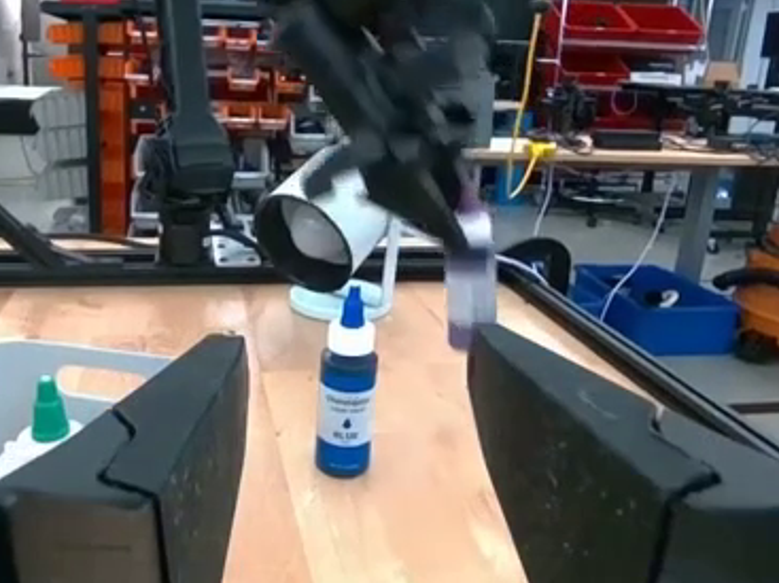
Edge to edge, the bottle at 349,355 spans thirty millimetres.
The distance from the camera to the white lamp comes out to six hundred three millimetres.
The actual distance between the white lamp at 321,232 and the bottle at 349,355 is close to two hundred twenty-nine millimetres.
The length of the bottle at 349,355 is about one hundred thirteen millimetres.
